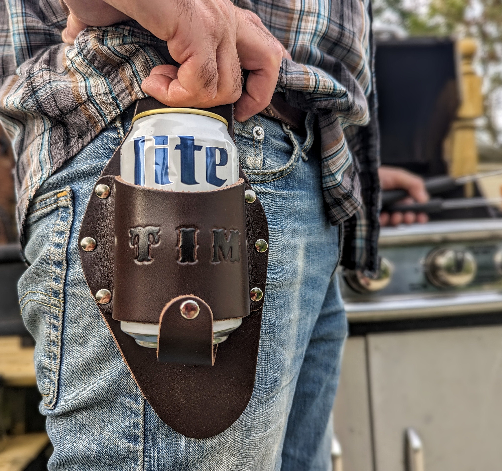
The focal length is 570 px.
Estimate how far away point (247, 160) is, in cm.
33.2
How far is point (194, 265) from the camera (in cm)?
28.5
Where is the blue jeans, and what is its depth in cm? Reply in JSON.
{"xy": [287, 325], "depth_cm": 34.2}
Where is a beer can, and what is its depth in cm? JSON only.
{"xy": [178, 170], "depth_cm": 28.4}
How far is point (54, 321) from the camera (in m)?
0.311
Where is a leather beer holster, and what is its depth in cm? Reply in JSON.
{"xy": [175, 273], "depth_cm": 28.4}
